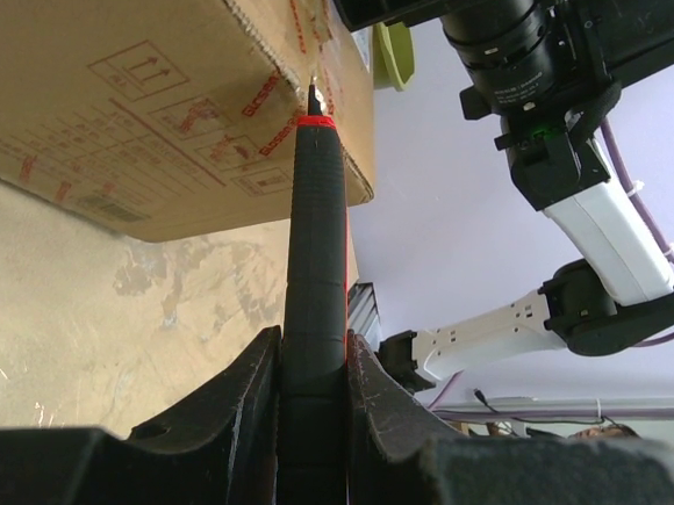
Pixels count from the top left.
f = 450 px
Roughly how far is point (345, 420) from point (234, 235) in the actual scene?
Roughly 39.4 cm
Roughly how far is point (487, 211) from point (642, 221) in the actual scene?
Roughly 47.9 cm
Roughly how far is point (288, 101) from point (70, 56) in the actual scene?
Roughly 8.5 cm
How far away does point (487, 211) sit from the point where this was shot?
Roughly 87.2 cm
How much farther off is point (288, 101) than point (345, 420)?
Roughly 8.1 cm
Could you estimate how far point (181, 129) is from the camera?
Roughly 21.1 cm
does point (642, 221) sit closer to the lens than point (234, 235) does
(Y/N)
Y
